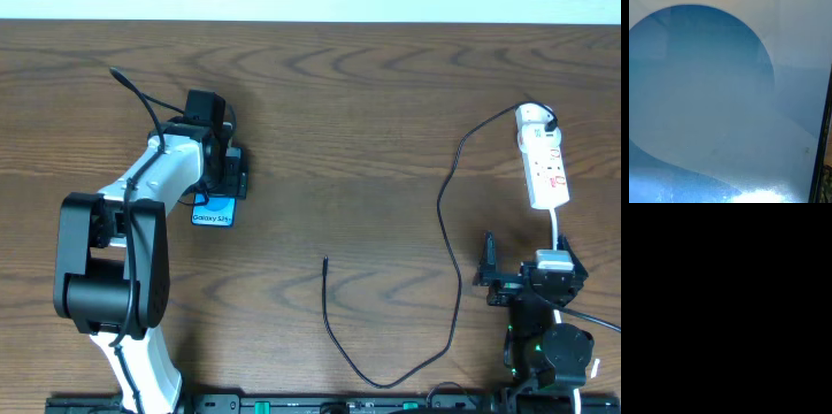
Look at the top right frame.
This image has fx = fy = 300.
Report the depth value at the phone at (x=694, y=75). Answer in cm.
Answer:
I'd say 8cm.
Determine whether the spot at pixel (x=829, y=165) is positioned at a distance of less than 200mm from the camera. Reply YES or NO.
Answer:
YES
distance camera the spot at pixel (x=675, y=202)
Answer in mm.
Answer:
The spot at pixel (x=675, y=202) sits about 92mm away.
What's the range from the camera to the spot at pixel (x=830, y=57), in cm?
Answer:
The camera is 8cm from the spot at pixel (x=830, y=57).
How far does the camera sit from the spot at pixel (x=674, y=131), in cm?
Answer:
Roughly 8cm from the viewpoint.
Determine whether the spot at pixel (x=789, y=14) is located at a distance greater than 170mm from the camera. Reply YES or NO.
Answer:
NO
